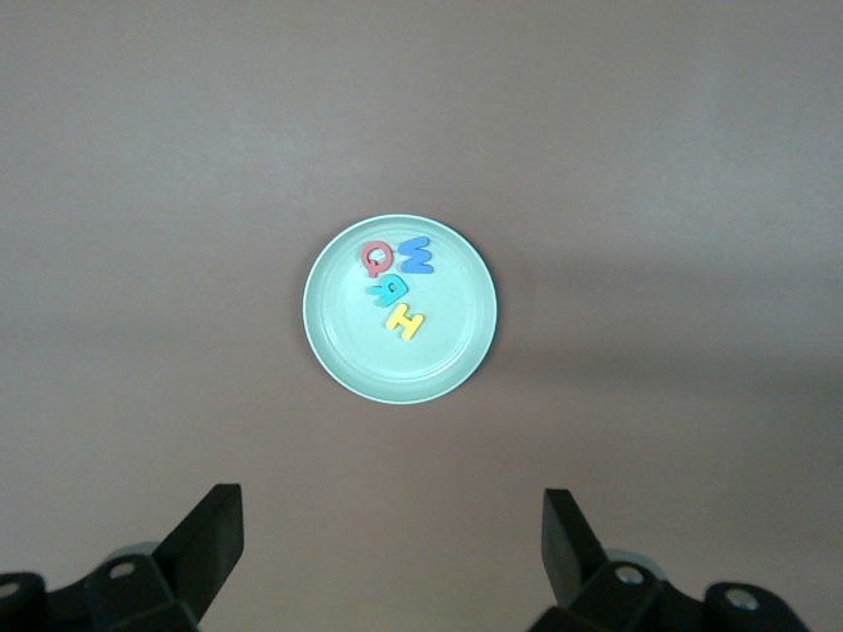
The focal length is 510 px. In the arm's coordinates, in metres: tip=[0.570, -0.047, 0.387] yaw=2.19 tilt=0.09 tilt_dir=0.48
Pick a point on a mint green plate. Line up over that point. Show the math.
Mint green plate: at (370, 356)
Where the gripper would land: (420, 316)
Error right in the image ≈ -0.055 m
Error up in the image ≈ -0.043 m
Image right, in the arm's axes = (cos(yaw), sin(yaw)) = (cos(2.19), sin(2.19)) = (-0.580, 0.814)
Image up, in the arm's axes = (-sin(yaw), cos(yaw)) = (-0.814, -0.580)
Move = error right × image right + error up × image up = -0.055 × (-0.580, 0.814) + (-0.043) × (-0.814, -0.580) = (0.067, -0.020) m
New position = tip + move = (0.570, -0.047) + (0.067, -0.020) = (0.637, -0.067) m
Length of the move = √(0.067² + (-0.020)²) = 0.070 m
Lined up to begin with (within 0.02 m)? 0.070 ≥ 0.02, so no
